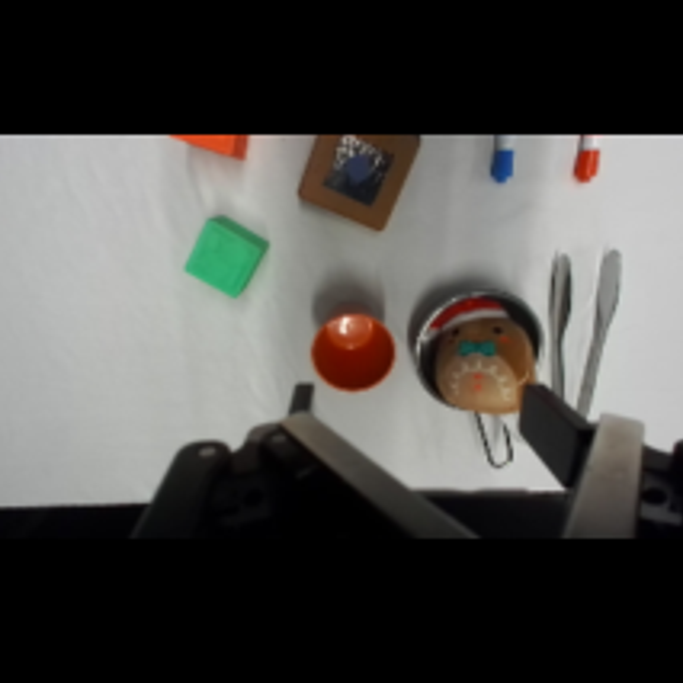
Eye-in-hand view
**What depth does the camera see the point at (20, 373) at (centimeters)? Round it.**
46 centimeters

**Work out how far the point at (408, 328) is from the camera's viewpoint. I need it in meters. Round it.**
0.45 meters

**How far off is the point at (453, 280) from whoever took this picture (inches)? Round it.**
17 inches

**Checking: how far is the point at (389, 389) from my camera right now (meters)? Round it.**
0.48 meters

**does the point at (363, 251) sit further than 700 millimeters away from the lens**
no

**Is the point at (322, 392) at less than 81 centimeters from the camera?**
yes

